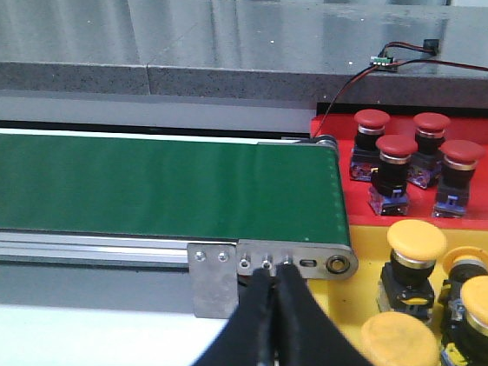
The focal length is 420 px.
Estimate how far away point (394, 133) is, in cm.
54.4
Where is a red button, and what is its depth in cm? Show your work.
Position in the image: (394, 145)
Edges: (377, 146), (417, 146)
Size in pixels = 417 − 377 = 40 px
Physical size ≈ 3.5 cm
Depth = focal length × physical size ÷ size in pixels = 420 × 3.5 ÷ 40 = 36.8 cm
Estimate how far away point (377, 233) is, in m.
0.366
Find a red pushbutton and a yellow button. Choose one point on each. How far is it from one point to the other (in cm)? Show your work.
Red pushbutton: pixel (370, 118), depth ≈ 45.1 cm
Yellow button: pixel (418, 240), depth ≈ 27.5 cm
Offset in the image plane ≈ 10.6 cm
Depth offset = 45.1 − 27.5 = 17.6 cm
Distance = √(offset in the image plane² + depth offset²) = √(10.6² + 17.6²) = 20.5 cm
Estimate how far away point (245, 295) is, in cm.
9.6
